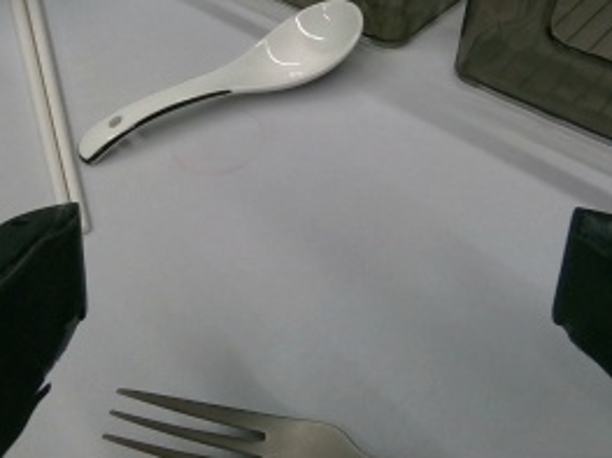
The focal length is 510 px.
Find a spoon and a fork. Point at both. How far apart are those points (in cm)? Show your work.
Spoon: at (303, 49), depth ≈ 22.6 cm
Fork: at (275, 438), depth ≈ 13.1 cm
Gap across the image ≈ 12.7 cm
Depth gap = 22.6 - 13.1 = 9.5 cm
Distance = √(gap across the image² + depth gap²) = √(12.7² + 9.5²) = 15.9 cm
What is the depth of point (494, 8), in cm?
18.8
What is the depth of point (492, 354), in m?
0.141
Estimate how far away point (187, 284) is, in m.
0.167
